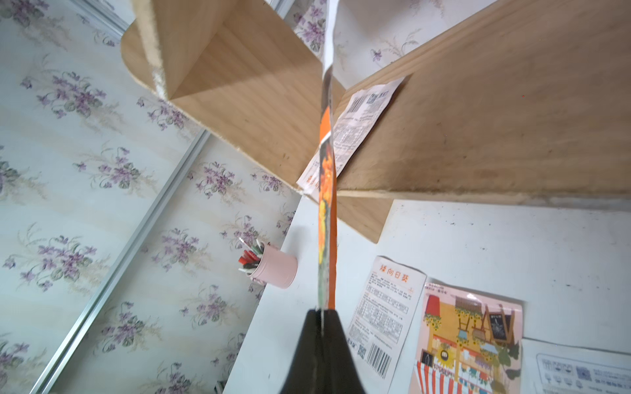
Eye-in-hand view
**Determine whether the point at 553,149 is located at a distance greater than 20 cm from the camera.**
no

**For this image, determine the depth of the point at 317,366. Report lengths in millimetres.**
Close to 71 mm.

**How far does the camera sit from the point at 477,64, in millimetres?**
That's 191 mm.

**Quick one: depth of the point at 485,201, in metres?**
Looks like 0.136 m.

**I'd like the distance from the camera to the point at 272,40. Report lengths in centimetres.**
Around 33.5 cm.

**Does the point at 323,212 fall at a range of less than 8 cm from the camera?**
no

